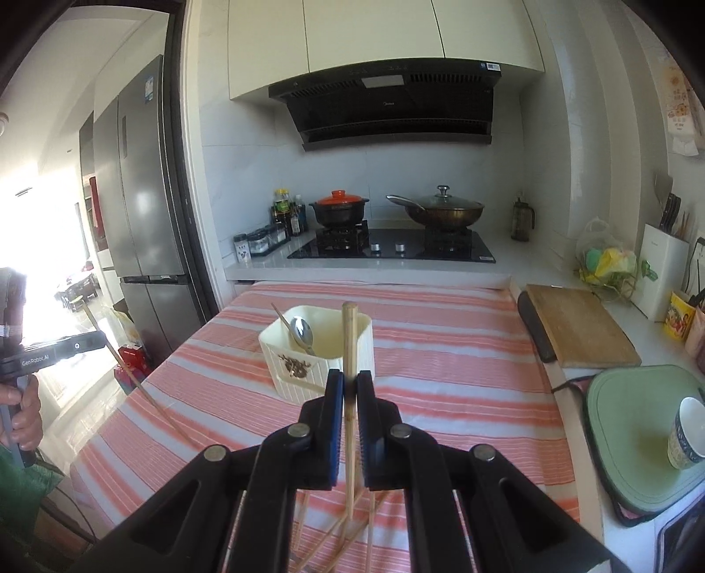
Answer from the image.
<question>depth check: the spot at (184,191) beyond the spot at (545,395)?</question>
<answer>Yep.</answer>
<question>What's the distance between the spot at (439,396) and the spot at (370,279)? No need to be exact. Reply in plain English.</question>
<answer>I get 48 cm.</answer>
<question>How far into the scene is the spot at (439,396), counting from the camera? No need to be exact. Reply in plain English.</question>
<answer>Depth: 42 cm.</answer>
<question>How far is the spot at (422,77) from me, looking through this camera? No need to be exact. Reply in plain English.</question>
<answer>Estimated at 71 cm.</answer>
<question>Determine whether the spot at (370,279) or the spot at (281,381) is closer to the camera. Reply in plain English.</question>
<answer>That's the spot at (281,381).</answer>
<question>Not the pixel distance, the real one: how far is the spot at (545,395) from the spot at (184,191)? No need to be exact. Reply in plain English.</question>
<answer>Looks like 118 cm.</answer>
<question>What's the camera depth reading for the spot at (331,125)? No need to be exact. Reply in plain English.</question>
<answer>Maybe 102 cm.</answer>
